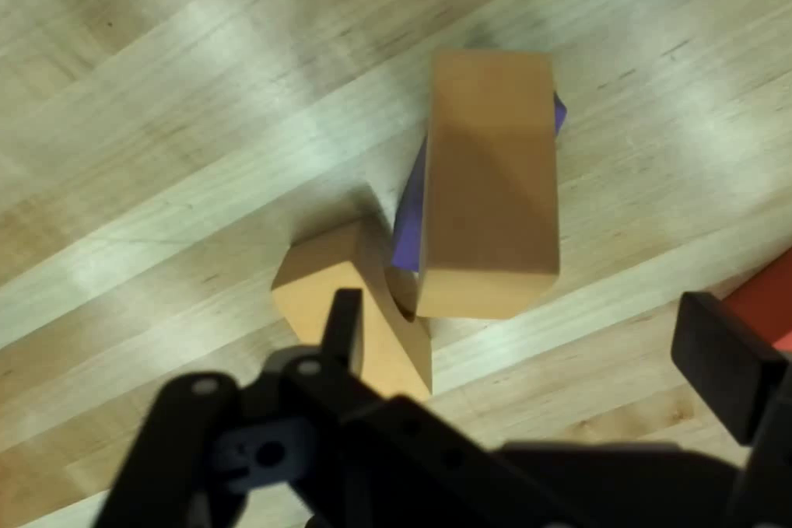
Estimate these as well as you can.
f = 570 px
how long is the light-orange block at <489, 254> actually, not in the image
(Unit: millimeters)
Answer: I'd say 85 mm.
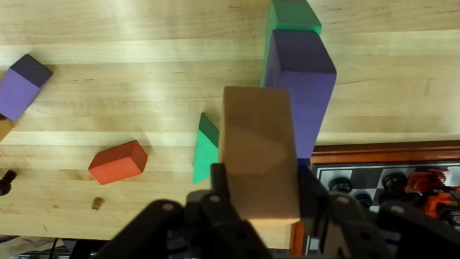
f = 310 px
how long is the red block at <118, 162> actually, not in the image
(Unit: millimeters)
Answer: I'd say 85 mm.
